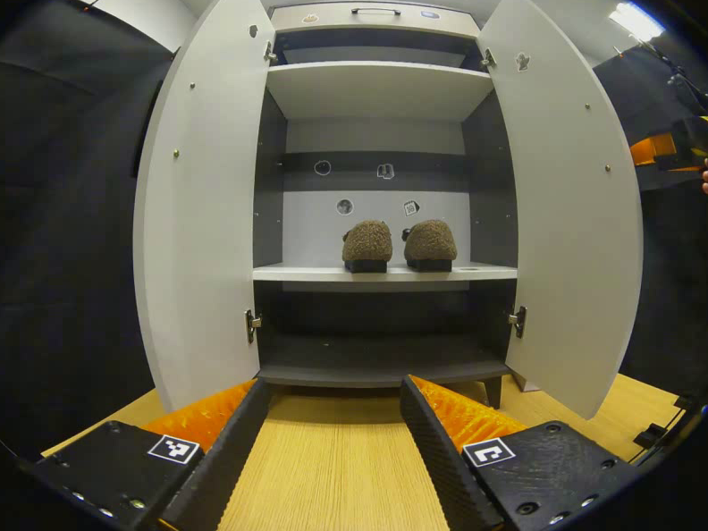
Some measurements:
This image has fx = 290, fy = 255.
Q1. Any idea how far the white shoe cabinet @ x=384, y=92 is from the spot at x=332, y=65?
A1. 16 centimeters.

Q2. distance from camera to the spot at x=153, y=155?
A2. 20 centimeters.

Q3. Roughly how much farther back than the spot at x=332, y=65 is the white shoe cabinet @ x=384, y=92?
A3. 11 centimeters.

